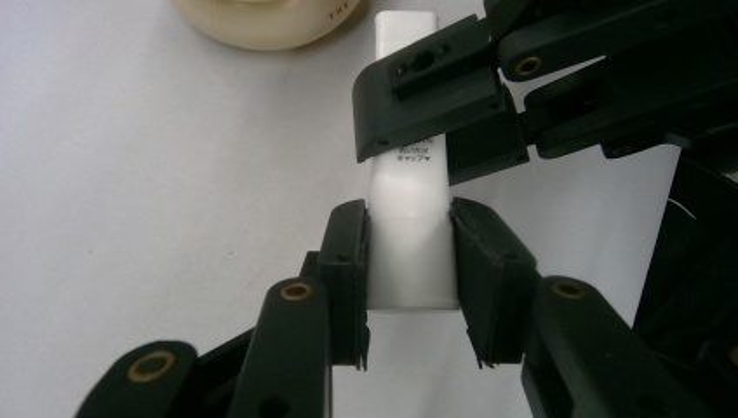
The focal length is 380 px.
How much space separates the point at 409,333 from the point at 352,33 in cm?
15.0

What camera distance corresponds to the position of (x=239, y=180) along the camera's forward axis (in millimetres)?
175

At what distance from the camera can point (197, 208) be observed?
171mm

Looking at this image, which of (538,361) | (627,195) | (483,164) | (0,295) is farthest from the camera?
(627,195)

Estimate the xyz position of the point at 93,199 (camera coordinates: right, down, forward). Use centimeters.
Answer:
(-12.4, -0.4, 16.9)

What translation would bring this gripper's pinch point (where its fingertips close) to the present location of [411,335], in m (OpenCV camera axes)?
(0.009, 0.048, 0.054)

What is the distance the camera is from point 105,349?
15.7 cm

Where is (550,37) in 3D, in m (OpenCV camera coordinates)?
(0.035, -0.033, 0.072)

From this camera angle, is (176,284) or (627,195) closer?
(176,284)

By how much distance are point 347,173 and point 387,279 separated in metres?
0.103

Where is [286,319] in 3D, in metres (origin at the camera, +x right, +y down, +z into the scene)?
(-0.013, 0.018, 0.060)

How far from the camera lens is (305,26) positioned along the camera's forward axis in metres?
0.169

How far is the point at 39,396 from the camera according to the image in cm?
15.2

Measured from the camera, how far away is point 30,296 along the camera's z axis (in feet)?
0.522

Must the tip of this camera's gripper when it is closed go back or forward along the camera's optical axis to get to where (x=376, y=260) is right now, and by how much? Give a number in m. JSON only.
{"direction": "back", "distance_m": 0.030}

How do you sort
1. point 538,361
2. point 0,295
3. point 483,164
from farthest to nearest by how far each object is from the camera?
point 0,295
point 483,164
point 538,361

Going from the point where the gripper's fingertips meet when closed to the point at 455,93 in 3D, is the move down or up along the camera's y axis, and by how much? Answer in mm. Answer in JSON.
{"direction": "up", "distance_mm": 30}

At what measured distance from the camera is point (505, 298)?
6.7 centimetres

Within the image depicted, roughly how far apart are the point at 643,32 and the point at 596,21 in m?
0.011

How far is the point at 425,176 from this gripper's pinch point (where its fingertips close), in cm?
3.1

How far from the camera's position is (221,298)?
16.5cm

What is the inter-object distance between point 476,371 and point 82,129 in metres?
0.211

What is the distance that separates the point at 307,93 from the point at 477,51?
0.424ft

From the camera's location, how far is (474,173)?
11.4cm

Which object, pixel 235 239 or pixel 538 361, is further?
pixel 235 239

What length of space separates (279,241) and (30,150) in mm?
121

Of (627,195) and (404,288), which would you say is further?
(627,195)
